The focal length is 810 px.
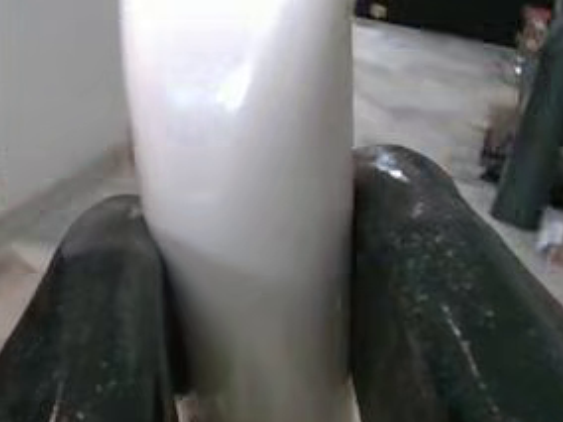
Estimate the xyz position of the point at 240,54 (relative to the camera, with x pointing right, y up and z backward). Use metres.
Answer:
(-0.004, 0.014, -0.070)

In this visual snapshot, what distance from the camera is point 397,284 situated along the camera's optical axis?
0.071 metres

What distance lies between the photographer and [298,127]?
0.237 ft

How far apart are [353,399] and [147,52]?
4.4 centimetres

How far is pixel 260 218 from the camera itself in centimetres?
7.4

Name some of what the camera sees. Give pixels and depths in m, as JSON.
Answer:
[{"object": "dustpan handle", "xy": [256, 64], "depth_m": 0.070}]

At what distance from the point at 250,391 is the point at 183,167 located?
0.080 feet

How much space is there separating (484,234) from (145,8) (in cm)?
3.7

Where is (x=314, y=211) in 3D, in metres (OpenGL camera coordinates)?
(0.003, 0.000, -0.076)

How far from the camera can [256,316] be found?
0.078 meters

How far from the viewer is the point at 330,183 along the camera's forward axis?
0.076m

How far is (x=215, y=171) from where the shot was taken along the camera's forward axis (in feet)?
0.239

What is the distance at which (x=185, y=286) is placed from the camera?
3.08 inches

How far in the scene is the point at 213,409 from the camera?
0.083 metres
